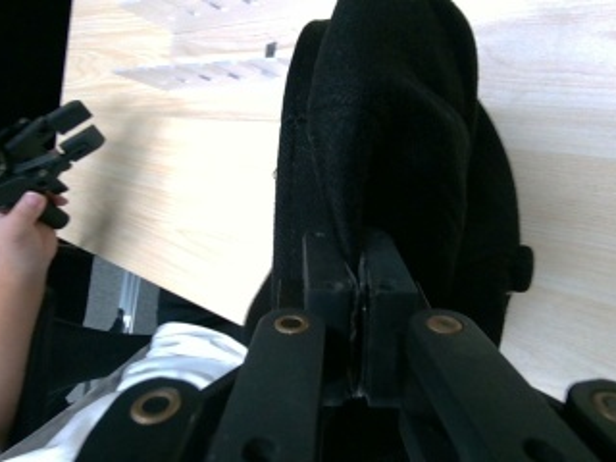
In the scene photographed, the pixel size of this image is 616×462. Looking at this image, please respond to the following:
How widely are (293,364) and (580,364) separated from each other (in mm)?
253

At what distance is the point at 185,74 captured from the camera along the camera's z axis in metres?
0.373

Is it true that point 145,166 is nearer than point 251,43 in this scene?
No

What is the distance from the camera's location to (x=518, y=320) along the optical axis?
0.867ft

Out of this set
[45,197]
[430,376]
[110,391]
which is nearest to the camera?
[430,376]

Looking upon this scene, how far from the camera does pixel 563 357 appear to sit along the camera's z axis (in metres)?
0.251

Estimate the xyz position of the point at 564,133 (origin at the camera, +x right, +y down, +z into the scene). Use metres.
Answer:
(0.153, -0.058, 0.248)

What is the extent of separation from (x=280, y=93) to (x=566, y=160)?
0.233 metres

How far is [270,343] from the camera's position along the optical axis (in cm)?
6.6

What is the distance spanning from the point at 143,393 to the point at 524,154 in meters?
0.267

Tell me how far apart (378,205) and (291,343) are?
6.7cm

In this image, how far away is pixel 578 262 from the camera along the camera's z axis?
0.806 ft

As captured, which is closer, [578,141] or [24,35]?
[578,141]

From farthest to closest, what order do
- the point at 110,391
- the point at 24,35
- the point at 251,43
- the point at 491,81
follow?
1. the point at 24,35
2. the point at 110,391
3. the point at 251,43
4. the point at 491,81

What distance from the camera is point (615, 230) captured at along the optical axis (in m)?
0.236

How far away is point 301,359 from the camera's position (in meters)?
0.063

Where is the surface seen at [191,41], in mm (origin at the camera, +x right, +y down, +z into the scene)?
(-123, -200, 440)

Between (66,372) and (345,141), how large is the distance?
629 mm

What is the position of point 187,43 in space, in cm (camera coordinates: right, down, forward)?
(-12.8, -20.0, 44.3)

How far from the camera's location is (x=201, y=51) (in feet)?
1.414

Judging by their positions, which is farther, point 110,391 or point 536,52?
point 110,391

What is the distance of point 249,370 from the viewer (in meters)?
0.060

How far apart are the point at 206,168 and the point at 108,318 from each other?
134.3 cm
